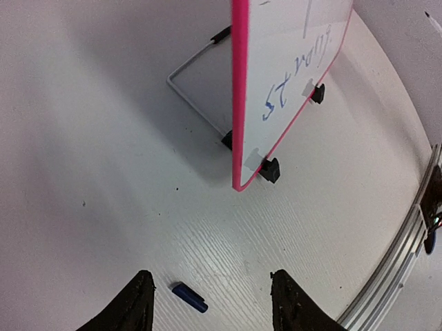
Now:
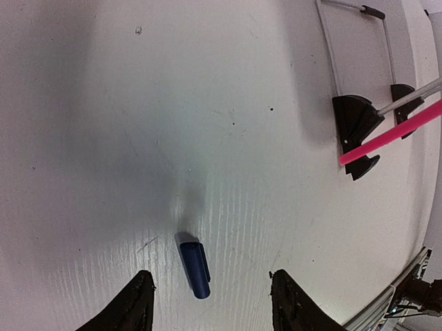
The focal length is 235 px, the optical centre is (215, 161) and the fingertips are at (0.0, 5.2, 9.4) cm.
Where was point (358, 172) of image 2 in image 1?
[272, 175]
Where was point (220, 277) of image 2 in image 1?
[211, 295]
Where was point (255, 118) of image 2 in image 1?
[170, 201]
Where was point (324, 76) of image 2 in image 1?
[205, 132]
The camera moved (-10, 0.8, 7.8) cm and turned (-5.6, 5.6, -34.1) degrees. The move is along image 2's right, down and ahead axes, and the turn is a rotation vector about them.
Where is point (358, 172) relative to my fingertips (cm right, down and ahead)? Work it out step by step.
Match in image 1: (272, 175)
Lens distortion: too large to triangulate
Depth: about 17.8 cm
Right of the camera: about 12.4 cm
Down from the camera: about 0.9 cm
Offset = (right, down, depth) - fingertips = (12.4, 0.9, 17.8) - (0.0, 5.2, 9.4) = (12.4, -4.3, 8.4) cm
Between the fingers? no
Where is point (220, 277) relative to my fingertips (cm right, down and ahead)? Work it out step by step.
Match in image 1: (211, 295)
Lens distortion: too large to triangulate
Depth: about 15.0 cm
Right of the camera: about 0.4 cm
Down from the camera: about 8.1 cm
Offset = (right, down, depth) - fingertips = (0.4, 8.1, 15.0) - (0.0, 5.2, 9.4) = (0.4, 2.9, 5.6) cm
Between the fingers? no
